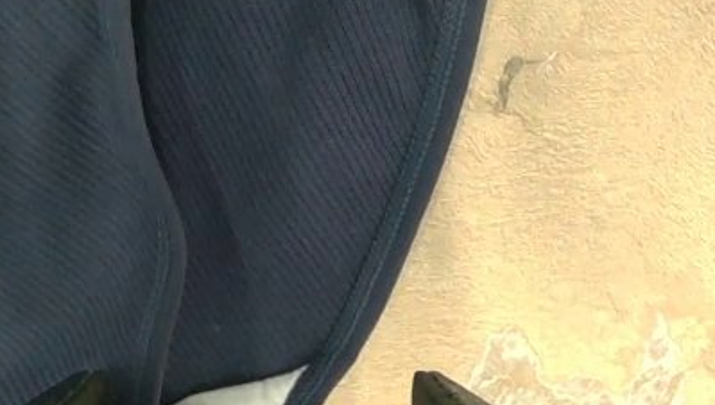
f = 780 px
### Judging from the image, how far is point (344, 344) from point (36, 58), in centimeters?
9.3 cm

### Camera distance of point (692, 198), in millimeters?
186 mm

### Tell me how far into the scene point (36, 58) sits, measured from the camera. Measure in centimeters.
14.3 cm

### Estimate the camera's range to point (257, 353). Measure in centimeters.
18.4 cm

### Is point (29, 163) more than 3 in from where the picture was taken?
yes

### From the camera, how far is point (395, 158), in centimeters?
17.0 cm

